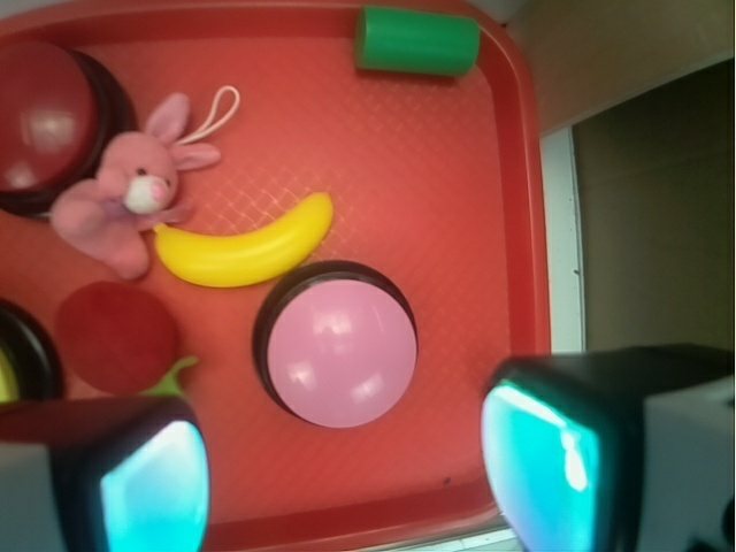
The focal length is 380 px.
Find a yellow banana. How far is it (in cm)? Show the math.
Location: (244, 259)
Endpoints: (162, 263), (327, 229)
Apparent size = sqrt((327 - 162)**2 + (263 - 229)**2) = 168 px
Actual size ~ 7.8 cm
Distance from the camera = focal length * actual size / apparent size = 380 * 7.8 / 168 = 17.6 cm
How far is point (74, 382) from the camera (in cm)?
18.0
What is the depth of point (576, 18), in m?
0.17
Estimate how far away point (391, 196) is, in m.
0.20
